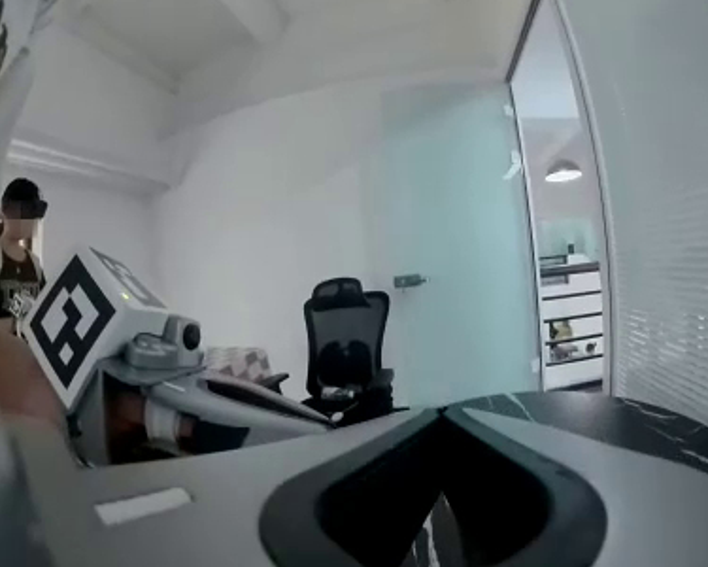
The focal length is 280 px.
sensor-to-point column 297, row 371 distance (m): 2.14
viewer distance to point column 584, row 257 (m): 1.87
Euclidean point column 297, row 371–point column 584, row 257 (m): 2.50
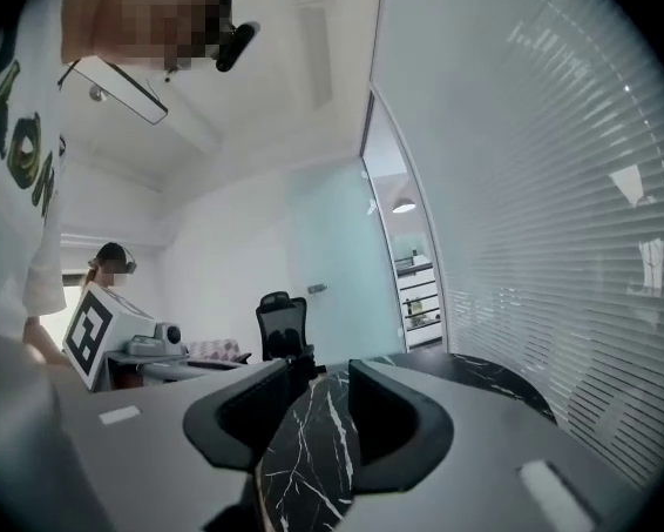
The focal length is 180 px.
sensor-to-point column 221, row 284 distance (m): 1.92
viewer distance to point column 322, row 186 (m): 1.88
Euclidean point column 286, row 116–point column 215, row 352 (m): 2.85
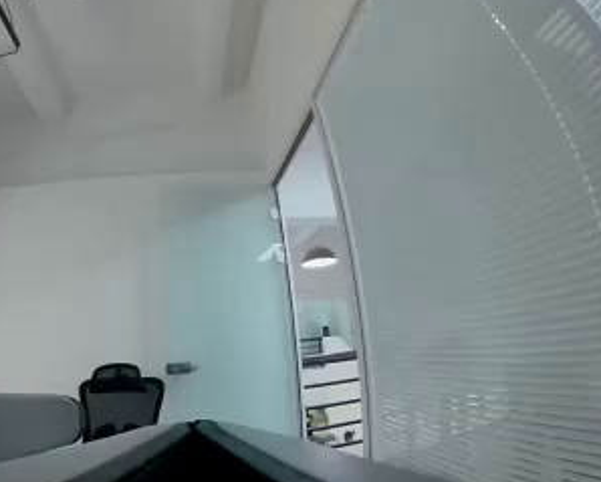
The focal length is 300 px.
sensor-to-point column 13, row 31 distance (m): 1.00
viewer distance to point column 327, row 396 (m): 2.44
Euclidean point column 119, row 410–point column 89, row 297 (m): 0.84
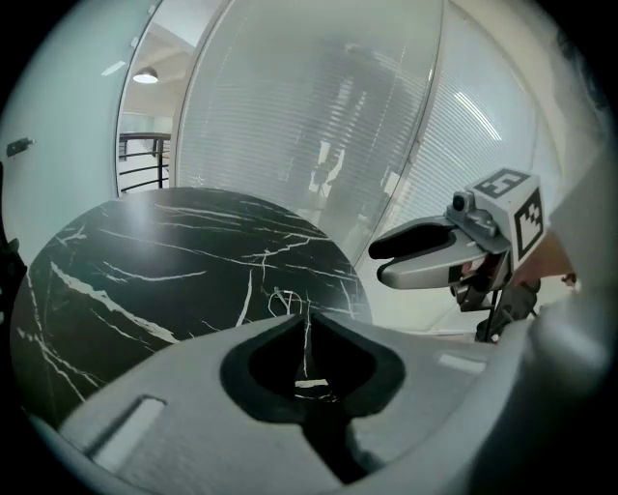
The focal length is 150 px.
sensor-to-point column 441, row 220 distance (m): 0.14
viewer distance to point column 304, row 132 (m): 0.50
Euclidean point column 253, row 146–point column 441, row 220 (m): 0.69
